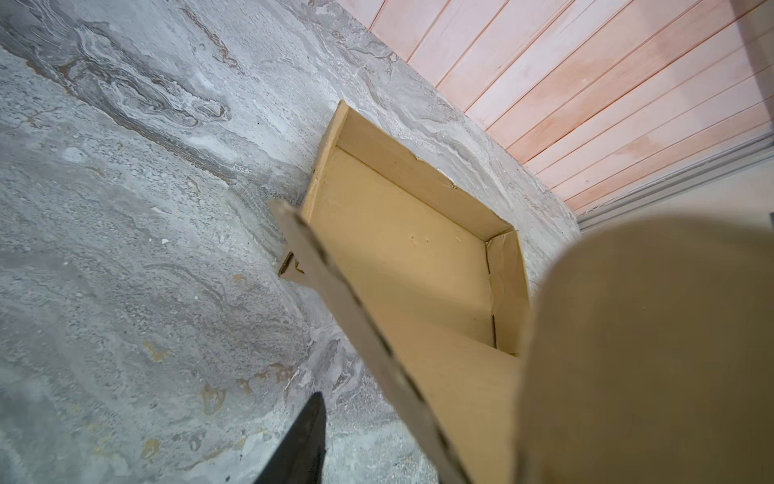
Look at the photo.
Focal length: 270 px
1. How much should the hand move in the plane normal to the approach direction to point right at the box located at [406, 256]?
right: 34 millimeters, down: 53 millimeters
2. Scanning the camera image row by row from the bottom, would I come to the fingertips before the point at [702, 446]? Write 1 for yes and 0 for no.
0
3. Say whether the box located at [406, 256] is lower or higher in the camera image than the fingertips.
higher
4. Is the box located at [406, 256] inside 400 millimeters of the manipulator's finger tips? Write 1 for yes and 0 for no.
1
